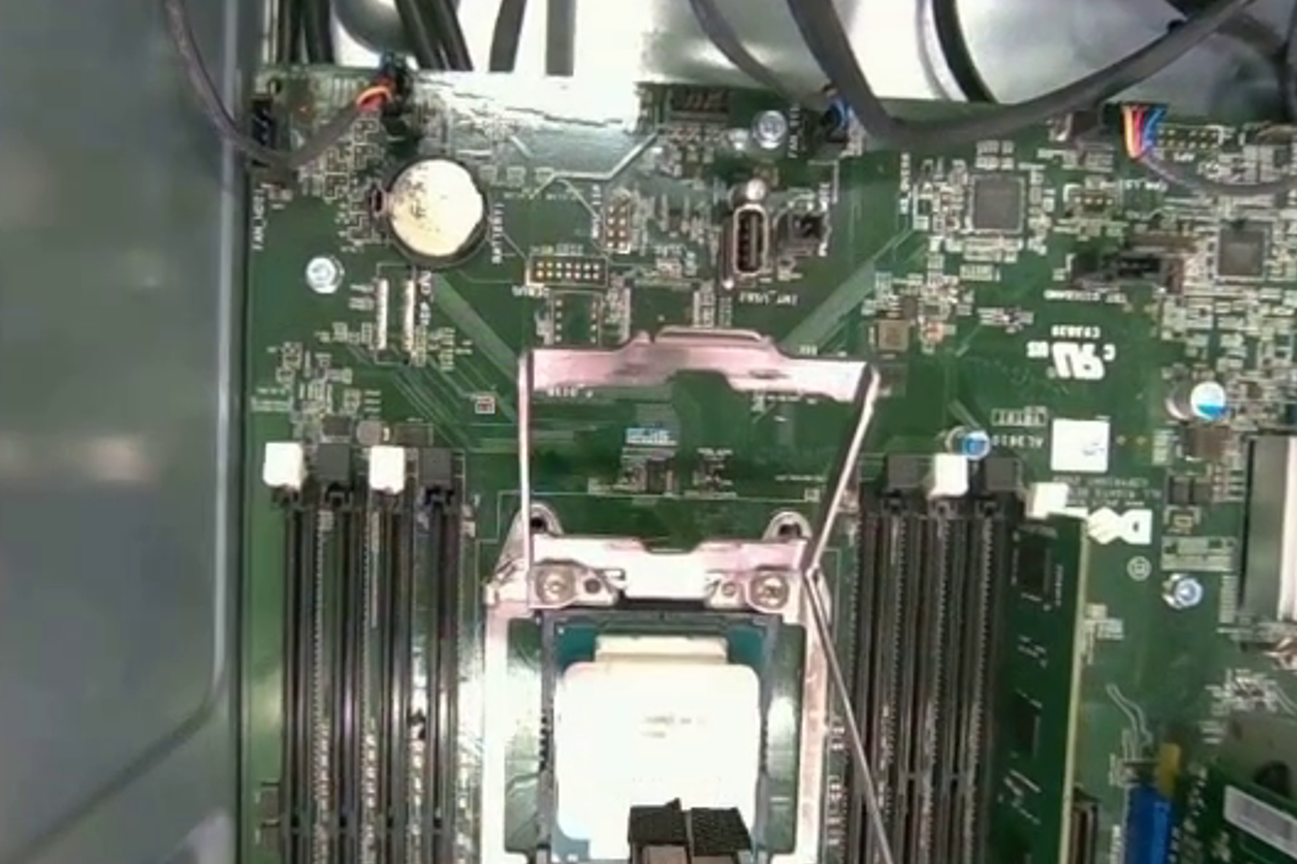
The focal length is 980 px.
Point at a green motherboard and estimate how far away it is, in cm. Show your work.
Position in the image: (1071, 338)
Edge pixels: (244, 539), (1246, 539)
Apparent size = 1246 − 244 = 1002 px
Physical size ≈ 22.7 cm
Depth = focal length × physical size ÷ apparent size = 980 × 22.7 ÷ 1002 = 22.2 cm
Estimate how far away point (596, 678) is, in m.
0.209
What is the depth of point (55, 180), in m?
0.133
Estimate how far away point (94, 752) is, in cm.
15.2
